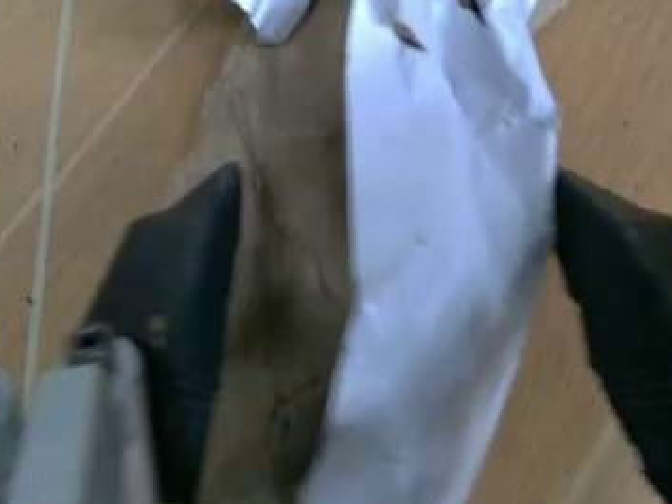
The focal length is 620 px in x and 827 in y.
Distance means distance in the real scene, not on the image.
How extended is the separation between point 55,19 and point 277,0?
0.11 m

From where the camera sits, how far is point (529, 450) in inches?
7.32

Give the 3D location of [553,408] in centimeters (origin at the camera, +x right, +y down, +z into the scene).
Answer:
(6.5, 3.5, 18.7)

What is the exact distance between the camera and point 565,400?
0.19m

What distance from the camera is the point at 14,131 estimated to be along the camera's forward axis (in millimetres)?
227

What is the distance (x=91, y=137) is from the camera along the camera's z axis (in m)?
0.22

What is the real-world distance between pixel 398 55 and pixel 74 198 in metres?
0.14

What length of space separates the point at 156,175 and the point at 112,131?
23 mm

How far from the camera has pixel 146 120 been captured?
8.71 inches

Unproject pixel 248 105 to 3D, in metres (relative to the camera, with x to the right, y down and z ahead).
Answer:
(-0.026, -0.033, 0.183)

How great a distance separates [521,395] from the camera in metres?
0.19

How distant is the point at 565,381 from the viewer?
189mm

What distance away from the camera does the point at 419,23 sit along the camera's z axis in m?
0.14

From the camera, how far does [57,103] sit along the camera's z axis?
0.23 metres

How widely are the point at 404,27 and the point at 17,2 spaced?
176mm

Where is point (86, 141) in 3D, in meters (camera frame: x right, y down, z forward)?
(-0.092, -0.031, 0.223)
